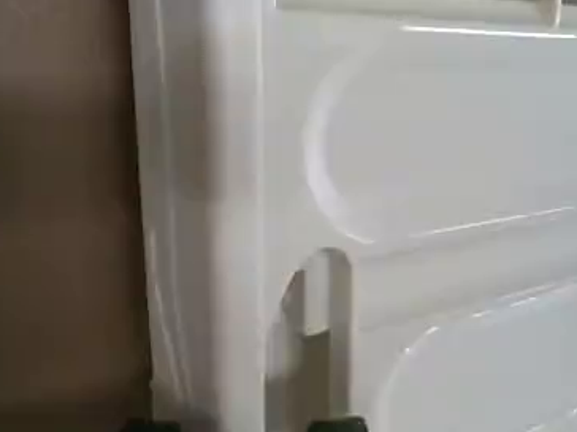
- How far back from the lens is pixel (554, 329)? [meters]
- Approximately 0.221 meters.
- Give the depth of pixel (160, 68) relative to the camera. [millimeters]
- Roughly 135 millimeters from the viewpoint.
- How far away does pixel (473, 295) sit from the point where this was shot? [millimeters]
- Maybe 193 millimeters.
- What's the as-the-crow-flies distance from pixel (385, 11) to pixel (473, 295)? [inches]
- My estimate is 3.6 inches.
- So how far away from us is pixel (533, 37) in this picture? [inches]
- Its depth is about 7.2 inches.
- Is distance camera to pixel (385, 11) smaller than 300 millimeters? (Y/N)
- Y
